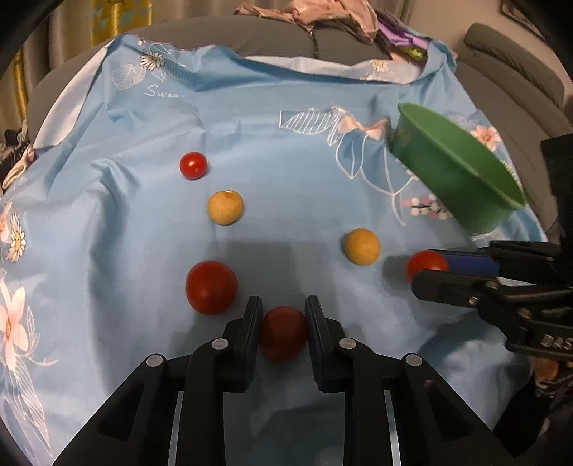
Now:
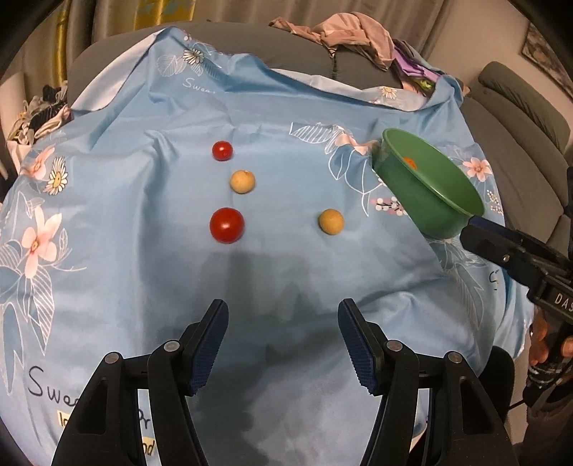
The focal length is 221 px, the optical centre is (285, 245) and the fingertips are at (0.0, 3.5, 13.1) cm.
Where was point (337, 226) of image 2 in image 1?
[373, 254]
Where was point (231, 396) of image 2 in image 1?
out of view
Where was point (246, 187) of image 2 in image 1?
[231, 216]
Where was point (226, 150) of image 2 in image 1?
[198, 164]
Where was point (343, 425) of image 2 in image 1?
out of view
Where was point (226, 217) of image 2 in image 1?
[205, 277]
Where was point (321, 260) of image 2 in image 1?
[359, 308]
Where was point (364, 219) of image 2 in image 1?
[401, 231]
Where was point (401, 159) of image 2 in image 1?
[435, 142]
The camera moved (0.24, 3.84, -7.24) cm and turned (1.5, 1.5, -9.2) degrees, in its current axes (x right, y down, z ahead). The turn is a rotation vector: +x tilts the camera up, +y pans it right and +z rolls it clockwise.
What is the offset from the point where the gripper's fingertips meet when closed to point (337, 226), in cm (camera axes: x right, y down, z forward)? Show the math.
Same point in image 1: (373, 254)
Lens distortion: small
Without the rotation = (373, 254) rotated by (-1.5, -1.5, 9.2) degrees = (364, 273)
Parallax in y = 273 - 226 = 47 px
Pixels from centre = 273 - 245 = 28 px
Depth = (focal length · move down - pixels from centre · move ahead) / parallax = (221 · 3.84 - 28 · (-7.24)) / 47 = (848.64 - (-202.72)) / 47 = 1051.36 / 47 = 22.4 cm
Right of the camera ≈ 5.4 cm
Down from the camera ≈ -2.0 cm
Offset = (right, down, depth) - fingertips = (5.4, -2.0, 22.4) - (0.0, 3.5, 13.1) = (5.4, -5.5, 9.3) cm
Between the fingers? no
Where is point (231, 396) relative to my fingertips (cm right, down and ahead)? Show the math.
Same point in image 1: out of view, so can't triangulate
Depth by eye ≈ 11.9 cm
Right of the camera ≈ -3.6 cm
Down from the camera ≈ 10.1 cm
Offset = (right, down, depth) - fingertips = (-3.6, 10.1, 11.9) - (0.0, 3.5, 13.1) = (-3.6, 6.6, -1.2) cm
Between the fingers? no
